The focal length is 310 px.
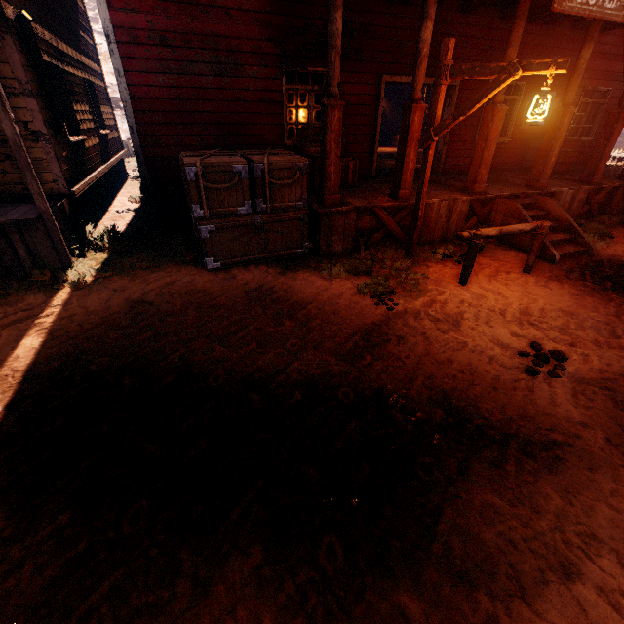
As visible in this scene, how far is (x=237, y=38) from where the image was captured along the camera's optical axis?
6.37m

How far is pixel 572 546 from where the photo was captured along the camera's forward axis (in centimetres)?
208

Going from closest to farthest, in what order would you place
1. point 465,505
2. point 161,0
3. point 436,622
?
point 436,622, point 465,505, point 161,0

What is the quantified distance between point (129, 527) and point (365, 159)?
899 cm

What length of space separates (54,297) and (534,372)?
21.8 feet

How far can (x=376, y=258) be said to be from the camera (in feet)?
20.4

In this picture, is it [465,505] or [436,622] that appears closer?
[436,622]

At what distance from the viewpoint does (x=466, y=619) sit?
1779 mm

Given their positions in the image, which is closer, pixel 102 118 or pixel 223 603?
pixel 223 603

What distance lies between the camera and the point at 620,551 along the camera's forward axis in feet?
6.81

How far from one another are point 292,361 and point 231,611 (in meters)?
2.20

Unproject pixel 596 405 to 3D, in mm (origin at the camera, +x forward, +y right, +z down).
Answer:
(3137, 2857, 936)

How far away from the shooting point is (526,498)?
7.68 ft

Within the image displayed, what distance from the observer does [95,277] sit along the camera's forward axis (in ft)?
17.7

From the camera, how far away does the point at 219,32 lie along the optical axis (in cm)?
621

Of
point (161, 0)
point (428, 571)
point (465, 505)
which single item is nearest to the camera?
point (428, 571)

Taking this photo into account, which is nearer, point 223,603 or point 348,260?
point 223,603

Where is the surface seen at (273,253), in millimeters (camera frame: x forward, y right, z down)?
(6109, -754, -1155)

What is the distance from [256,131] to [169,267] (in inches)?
156

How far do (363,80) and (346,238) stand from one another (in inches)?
171

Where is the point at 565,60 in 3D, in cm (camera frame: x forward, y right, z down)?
(382, 311, -307)

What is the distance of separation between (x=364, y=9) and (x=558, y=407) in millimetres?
8598

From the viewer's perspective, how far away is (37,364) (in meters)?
3.56
